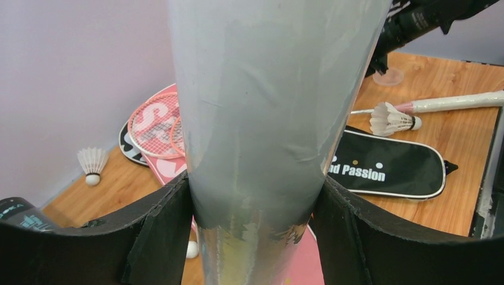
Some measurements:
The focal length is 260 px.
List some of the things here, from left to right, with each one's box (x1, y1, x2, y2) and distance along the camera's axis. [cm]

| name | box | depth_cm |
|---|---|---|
| black cylindrical container | [0, 197, 59, 231] | 44.4 |
| white shuttlecock | [77, 148, 108, 186] | 56.5 |
| badminton racket | [128, 93, 184, 159] | 59.3 |
| badminton racket | [351, 91, 504, 115] | 48.1 |
| white shuttlecock | [370, 102, 422, 137] | 47.3 |

